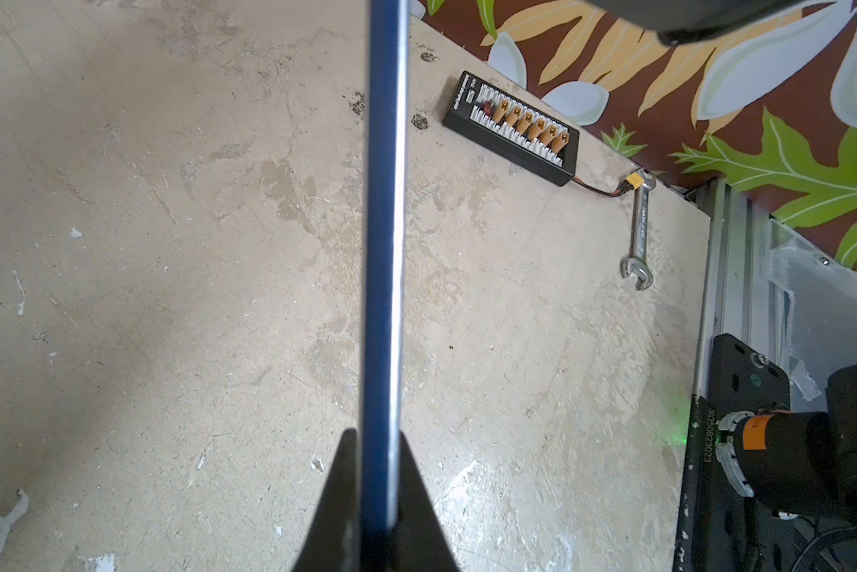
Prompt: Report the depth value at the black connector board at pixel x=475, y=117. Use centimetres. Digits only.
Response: 38.9

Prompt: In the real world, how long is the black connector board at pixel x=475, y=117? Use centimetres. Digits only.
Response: 14.1

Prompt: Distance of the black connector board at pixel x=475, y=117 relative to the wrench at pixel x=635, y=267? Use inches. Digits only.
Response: 8.2

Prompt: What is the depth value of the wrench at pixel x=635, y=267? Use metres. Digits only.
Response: 0.379

